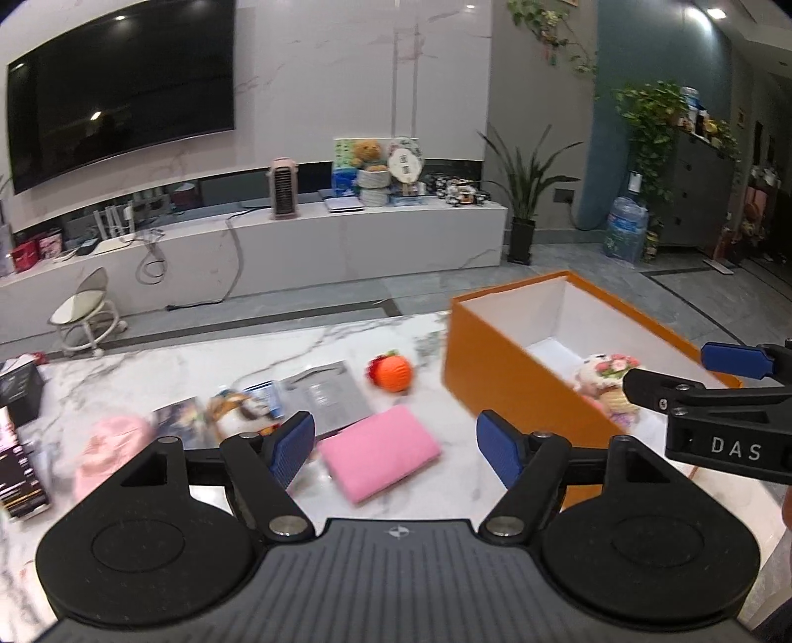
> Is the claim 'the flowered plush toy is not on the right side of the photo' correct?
no
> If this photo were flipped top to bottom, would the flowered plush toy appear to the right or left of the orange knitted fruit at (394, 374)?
right
